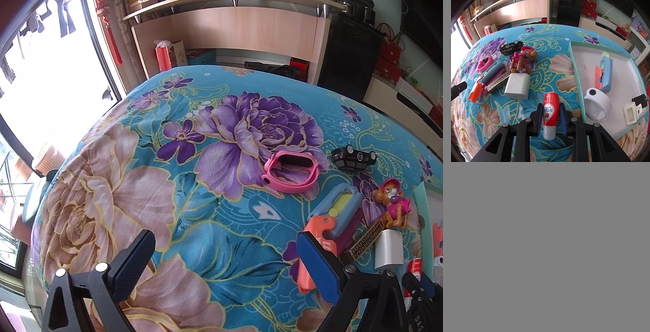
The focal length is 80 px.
> I'd like to know the distance between the white charger block @ (517, 87) and the small tube @ (550, 112). Round it. Reply in plain English.
My estimate is 7 centimeters.
> I'd like to know the distance between pixel (528, 124) and the black toy car @ (511, 46). Round it. Reply in plain English.
My estimate is 19 centimeters.
> I'd like to know the distance between pixel (587, 78) and the flowered blanket @ (537, 77). Round it. Reply in plain English.
My estimate is 11 centimeters.
